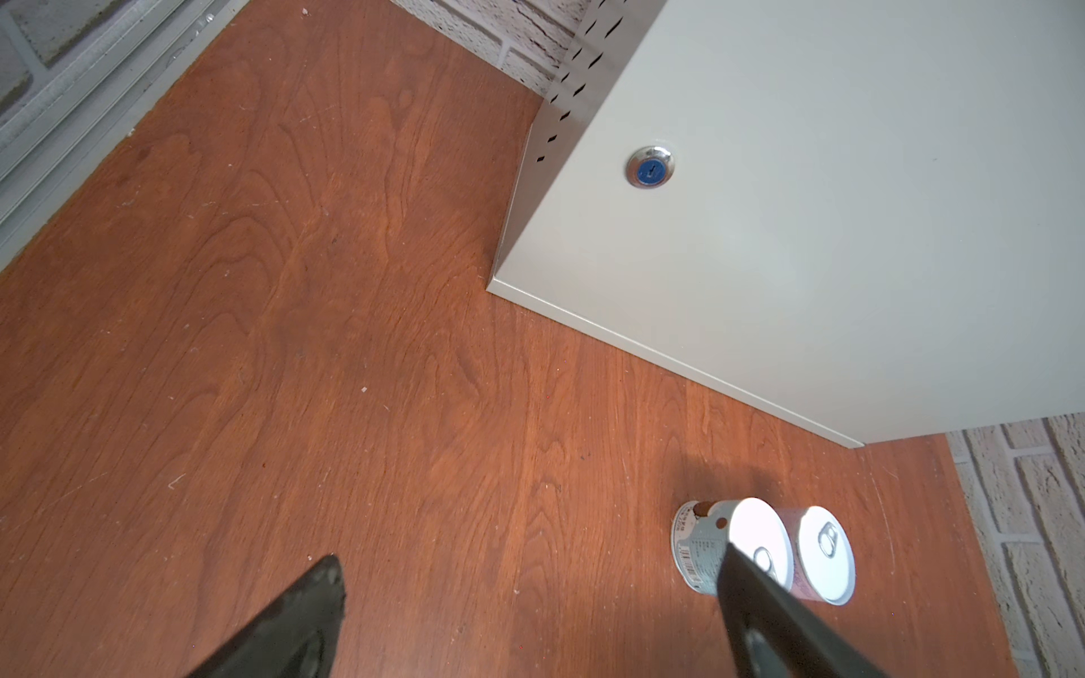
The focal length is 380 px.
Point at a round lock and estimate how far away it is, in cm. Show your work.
Pixel: (650, 168)
Opposite edges: (626, 167), (673, 167)
Apparent size = 673 − 626 = 47 px
Physical size ≈ 2.6 cm
Depth = focal length × physical size / apparent size = 380 × 2.6 / 47 = 21.0 cm
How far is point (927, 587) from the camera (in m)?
0.496
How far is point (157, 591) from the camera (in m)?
0.205
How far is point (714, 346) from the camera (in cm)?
37.1
